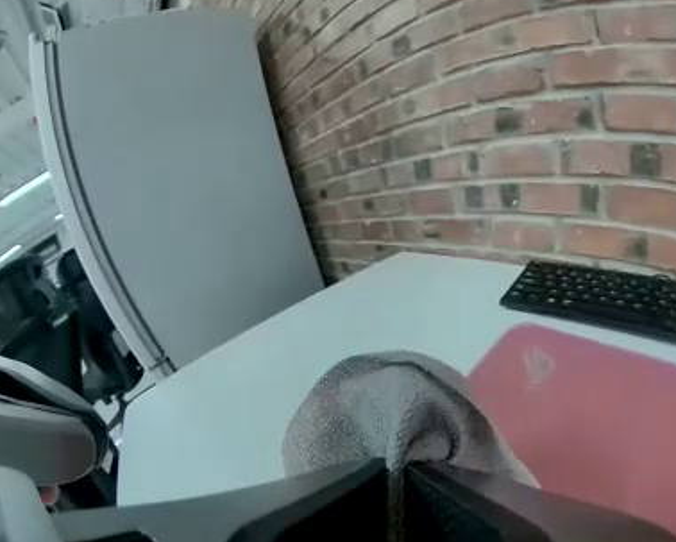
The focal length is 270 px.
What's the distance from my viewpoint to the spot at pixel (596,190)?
10.1 inches

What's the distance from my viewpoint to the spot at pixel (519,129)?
12.6 inches

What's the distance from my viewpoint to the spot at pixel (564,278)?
10.3 inches

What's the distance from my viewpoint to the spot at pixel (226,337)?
27.8 inches

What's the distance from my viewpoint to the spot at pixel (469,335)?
10.0 inches

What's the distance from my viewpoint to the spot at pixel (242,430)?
9.1 inches

